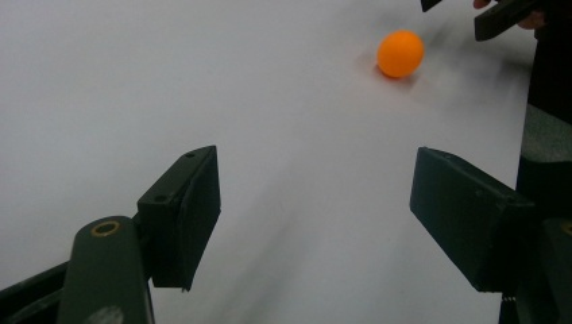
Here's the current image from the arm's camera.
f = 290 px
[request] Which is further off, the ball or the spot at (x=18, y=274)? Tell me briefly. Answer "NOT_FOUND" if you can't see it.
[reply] The ball, I'd say.
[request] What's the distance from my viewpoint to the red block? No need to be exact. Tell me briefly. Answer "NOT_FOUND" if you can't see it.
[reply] NOT_FOUND
